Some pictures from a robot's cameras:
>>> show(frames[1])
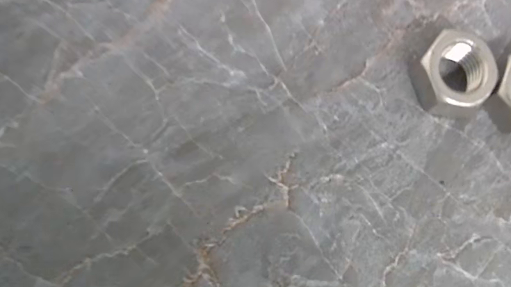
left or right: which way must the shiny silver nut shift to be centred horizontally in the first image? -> Left
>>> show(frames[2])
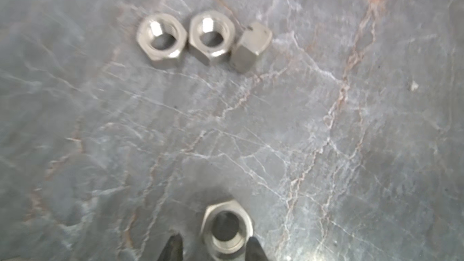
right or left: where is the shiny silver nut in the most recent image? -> Left
